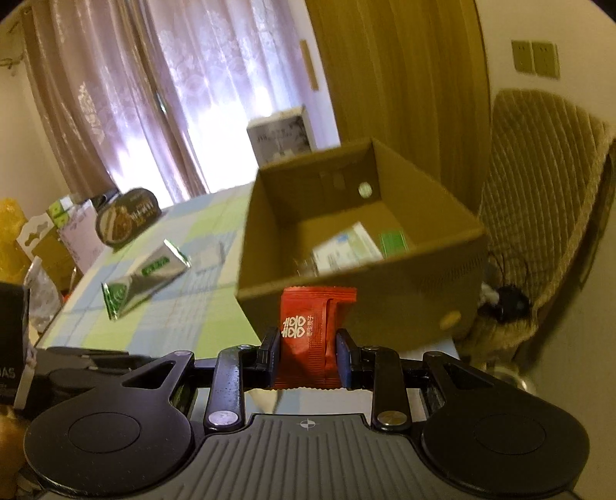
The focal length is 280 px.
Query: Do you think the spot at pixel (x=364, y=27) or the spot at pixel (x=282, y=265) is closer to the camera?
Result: the spot at pixel (x=282, y=265)
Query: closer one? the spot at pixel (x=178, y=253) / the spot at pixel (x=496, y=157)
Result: the spot at pixel (x=178, y=253)
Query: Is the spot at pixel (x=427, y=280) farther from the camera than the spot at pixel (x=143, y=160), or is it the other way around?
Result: the spot at pixel (x=143, y=160)
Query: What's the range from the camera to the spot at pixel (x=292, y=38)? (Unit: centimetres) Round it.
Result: ~112 centimetres
